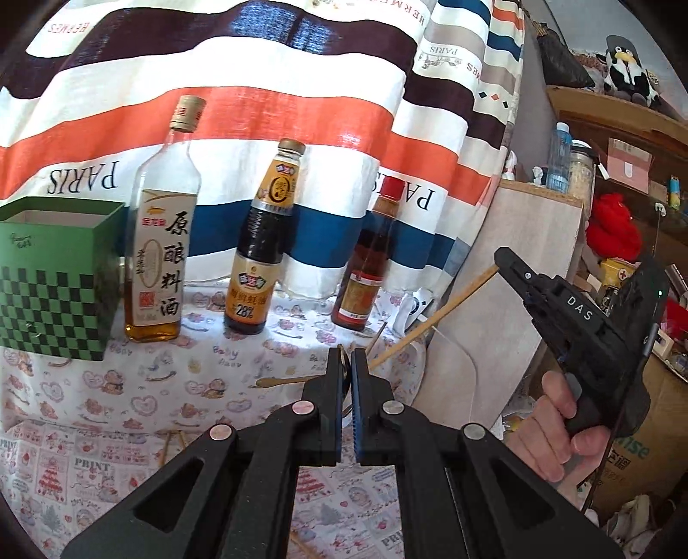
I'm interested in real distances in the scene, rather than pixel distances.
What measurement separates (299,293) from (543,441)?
0.983 ft

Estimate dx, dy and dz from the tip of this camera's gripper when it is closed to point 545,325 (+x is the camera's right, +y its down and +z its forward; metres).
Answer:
(0.181, -0.001, 0.051)

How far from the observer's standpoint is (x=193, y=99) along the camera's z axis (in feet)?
0.558

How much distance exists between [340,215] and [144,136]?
0.823ft

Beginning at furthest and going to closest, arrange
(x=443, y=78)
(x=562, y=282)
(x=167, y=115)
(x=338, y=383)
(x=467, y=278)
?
1. (x=467, y=278)
2. (x=443, y=78)
3. (x=167, y=115)
4. (x=562, y=282)
5. (x=338, y=383)

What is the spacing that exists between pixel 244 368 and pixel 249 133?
0.279 metres

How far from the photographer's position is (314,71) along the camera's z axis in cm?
24.5

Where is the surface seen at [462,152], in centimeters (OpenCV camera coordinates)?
(21.9, -24.6, 40.0)

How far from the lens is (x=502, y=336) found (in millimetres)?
386

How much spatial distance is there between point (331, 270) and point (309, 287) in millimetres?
34

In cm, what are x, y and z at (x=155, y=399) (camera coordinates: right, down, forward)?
(-22.4, 13.4, 23.7)

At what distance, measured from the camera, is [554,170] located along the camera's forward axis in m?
0.333

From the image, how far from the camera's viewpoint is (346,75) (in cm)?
23.6

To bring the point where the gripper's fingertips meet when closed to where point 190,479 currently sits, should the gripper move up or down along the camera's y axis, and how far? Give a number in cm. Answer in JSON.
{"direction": "down", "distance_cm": 1.7}

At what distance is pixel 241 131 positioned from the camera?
24.5cm

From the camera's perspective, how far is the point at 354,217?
1.025 ft

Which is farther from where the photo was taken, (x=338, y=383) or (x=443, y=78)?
(x=443, y=78)

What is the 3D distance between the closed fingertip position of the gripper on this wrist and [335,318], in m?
0.314

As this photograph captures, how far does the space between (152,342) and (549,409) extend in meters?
0.374

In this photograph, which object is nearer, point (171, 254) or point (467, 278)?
point (171, 254)

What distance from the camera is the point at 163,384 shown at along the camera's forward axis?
0.788 ft

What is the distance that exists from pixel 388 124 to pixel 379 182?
5.25 inches

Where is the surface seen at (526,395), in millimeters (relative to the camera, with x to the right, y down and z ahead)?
(407, 241, 445)

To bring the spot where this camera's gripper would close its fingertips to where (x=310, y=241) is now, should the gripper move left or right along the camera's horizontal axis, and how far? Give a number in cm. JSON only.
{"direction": "left", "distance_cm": 3.7}

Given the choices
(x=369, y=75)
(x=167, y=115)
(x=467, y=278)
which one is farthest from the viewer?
(x=467, y=278)

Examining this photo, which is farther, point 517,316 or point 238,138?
point 517,316

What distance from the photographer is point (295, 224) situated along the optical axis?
1.014ft
